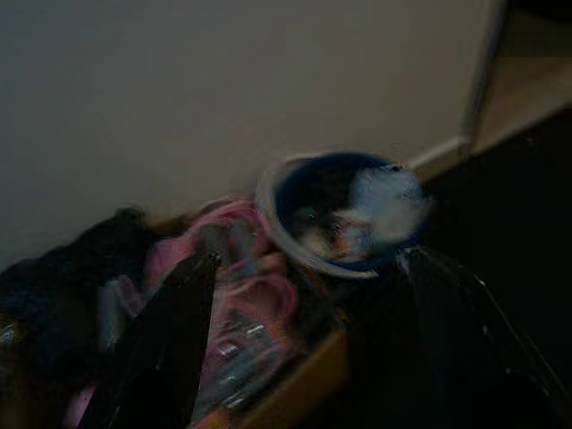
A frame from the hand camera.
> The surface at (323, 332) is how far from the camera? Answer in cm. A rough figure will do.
It's roughly 60 cm from the lens.
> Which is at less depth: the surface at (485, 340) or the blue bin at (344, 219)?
The surface at (485, 340).
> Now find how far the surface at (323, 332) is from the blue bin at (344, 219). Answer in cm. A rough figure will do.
Roughly 28 cm in a straight line.
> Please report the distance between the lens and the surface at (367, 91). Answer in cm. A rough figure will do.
Maybe 82 cm.
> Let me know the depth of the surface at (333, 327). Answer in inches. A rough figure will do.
That's 24 in.
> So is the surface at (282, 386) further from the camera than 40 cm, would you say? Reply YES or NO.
YES
